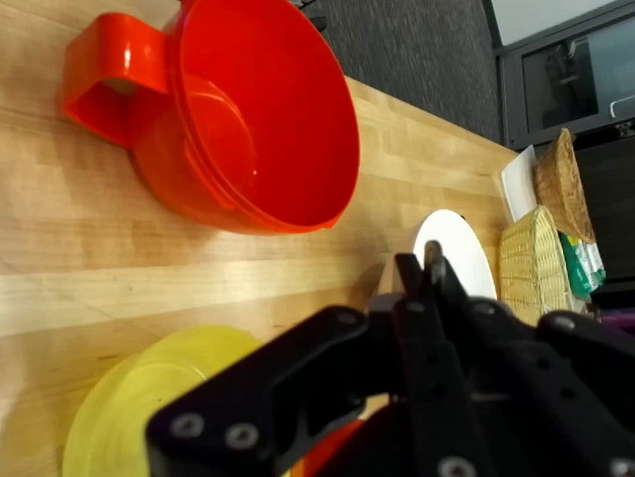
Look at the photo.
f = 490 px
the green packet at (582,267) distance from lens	96 centimeters
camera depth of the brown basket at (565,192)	94 centimeters
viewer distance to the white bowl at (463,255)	47 centimeters
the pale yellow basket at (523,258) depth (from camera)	67 centimeters
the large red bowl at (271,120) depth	34 centimeters
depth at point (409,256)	16 centimeters
